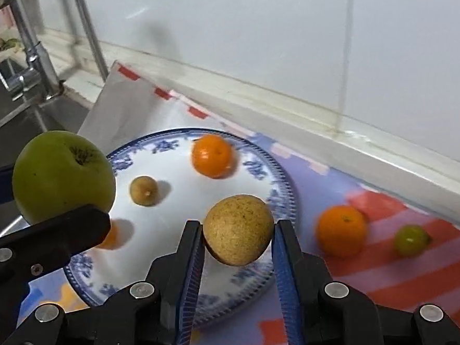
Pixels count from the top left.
- From the camera's view, the green apple is not on which side of the brownish-yellow round fruit at pixel (239, 236): left or right?
- Right.
- If the mandarin at pixel (214, 155) had been mistakenly moved to exactly where the green apple is, which way would it need to go back in the image, right or left?
- Right.
- Which side should I shove the small brown fruit at pixel (143, 190) from, right or left, so it slides out of the frame across the closer side edge?
- Right.
- Suppose we store range-from-camera for the mandarin at pixel (214, 155) and the green apple. Which gets the minimum of the two ranges, the green apple or the mandarin at pixel (214, 155)?
- The green apple.
- If the small brown fruit at pixel (143, 190) were moved to exactly where the green apple is, would it look smaller in the photo?
- No.
